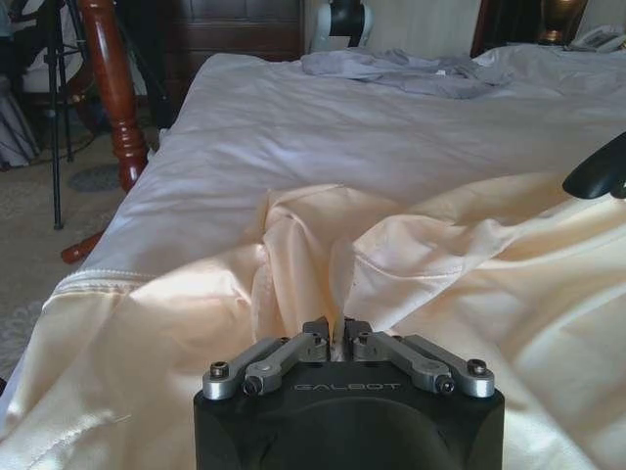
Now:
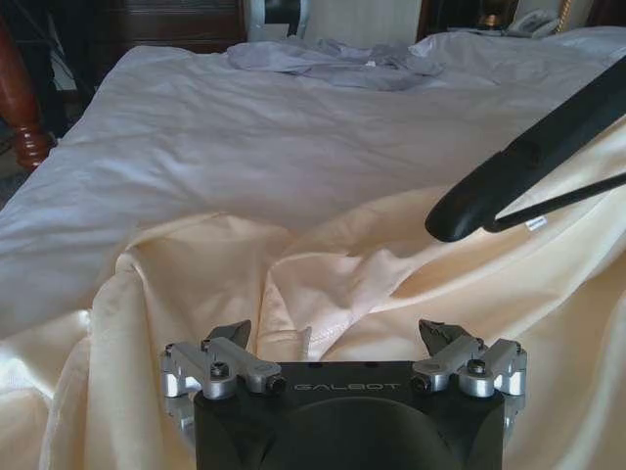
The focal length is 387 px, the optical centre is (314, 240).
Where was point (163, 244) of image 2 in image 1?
[297, 206]
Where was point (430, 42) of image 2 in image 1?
[492, 55]
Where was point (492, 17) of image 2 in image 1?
[554, 32]
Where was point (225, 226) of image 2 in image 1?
[345, 196]
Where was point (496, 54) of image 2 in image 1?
[563, 66]
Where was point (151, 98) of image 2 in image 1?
[240, 97]
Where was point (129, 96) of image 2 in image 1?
[221, 95]
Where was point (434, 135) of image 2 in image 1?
[510, 137]
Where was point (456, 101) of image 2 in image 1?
[526, 109]
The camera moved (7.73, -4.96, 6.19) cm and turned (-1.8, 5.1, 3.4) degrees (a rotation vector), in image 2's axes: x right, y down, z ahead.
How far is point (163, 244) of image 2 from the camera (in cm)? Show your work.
Same point in image 1: (297, 206)
Lens distortion: small
With the camera's turn undone = (297, 206) rotated by (1.8, -5.1, -3.4) degrees = (260, 195)
Parallax in x = 260 - 163 = 97 px
Pixels from centre = 260 - 314 = -54 px
Depth = (focal length × move right - pixels from centre × move ahead) / parallax = (387 × 7.73 - (-54) × 6.19) / 97 = (2991.51 - (-334.26)) / 97 = 3325.77 / 97 = 34.3 cm
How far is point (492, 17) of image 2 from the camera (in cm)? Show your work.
Same point in image 1: (554, 32)
Lens distortion: small
With the camera's turn undone = (554, 32) rotated by (1.8, -5.1, -3.4) degrees = (500, 14)
Parallax in x = 500 - 492 = 8 px, too small to triangulate
Depth ≈ 218.8 cm
